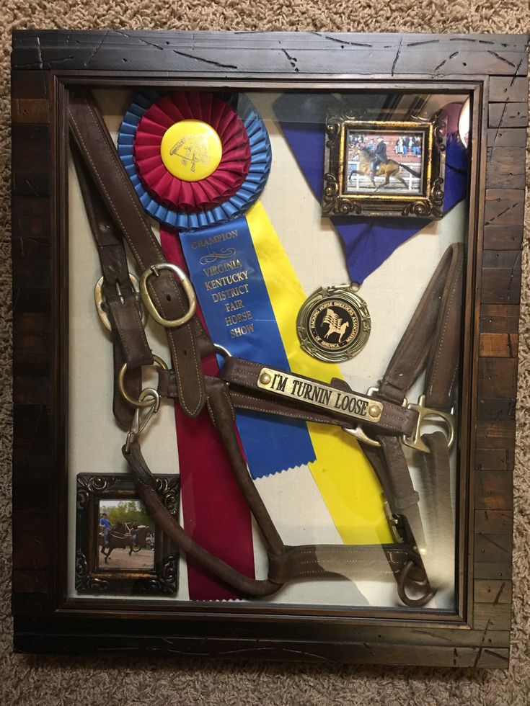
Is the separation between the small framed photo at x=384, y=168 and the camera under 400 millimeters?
No.
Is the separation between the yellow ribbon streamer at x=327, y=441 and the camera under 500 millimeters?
No.
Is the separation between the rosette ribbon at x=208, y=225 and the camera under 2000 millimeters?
Yes.
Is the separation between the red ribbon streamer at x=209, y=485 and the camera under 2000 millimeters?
Yes.
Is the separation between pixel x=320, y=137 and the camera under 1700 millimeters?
Yes.
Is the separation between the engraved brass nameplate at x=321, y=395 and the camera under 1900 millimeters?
Yes.
